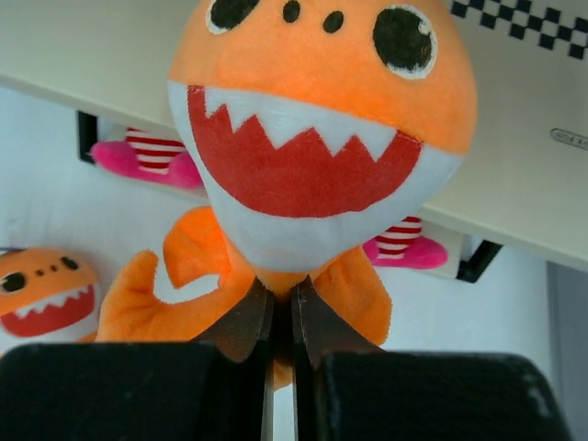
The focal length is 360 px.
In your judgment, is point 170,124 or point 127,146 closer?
point 170,124

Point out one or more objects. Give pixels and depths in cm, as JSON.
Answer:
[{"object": "orange shark", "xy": [312, 110], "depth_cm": 9.7}, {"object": "shelf", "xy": [524, 148], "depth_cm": 25.2}]

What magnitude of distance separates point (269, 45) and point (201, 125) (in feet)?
0.099

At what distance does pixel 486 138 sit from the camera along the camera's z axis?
0.822 ft

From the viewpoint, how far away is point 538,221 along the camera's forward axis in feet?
0.796

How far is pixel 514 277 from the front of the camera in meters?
0.479

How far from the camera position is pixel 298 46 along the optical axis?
9.8 cm

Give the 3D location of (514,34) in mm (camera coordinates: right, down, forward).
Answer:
(168, -144, 271)

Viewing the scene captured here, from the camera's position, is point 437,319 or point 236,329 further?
point 437,319

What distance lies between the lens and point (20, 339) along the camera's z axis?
0.320 meters

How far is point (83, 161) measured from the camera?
1.448 ft

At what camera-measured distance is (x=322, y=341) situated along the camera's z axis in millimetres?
75

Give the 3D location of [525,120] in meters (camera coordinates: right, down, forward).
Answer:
(0.167, -0.074, 0.257)

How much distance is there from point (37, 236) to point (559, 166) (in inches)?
20.95

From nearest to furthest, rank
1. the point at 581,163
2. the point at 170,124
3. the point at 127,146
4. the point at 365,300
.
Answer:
the point at 365,300, the point at 170,124, the point at 581,163, the point at 127,146

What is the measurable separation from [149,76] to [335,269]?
0.186 metres

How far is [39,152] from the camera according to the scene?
1.469ft

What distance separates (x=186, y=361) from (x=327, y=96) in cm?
8.1
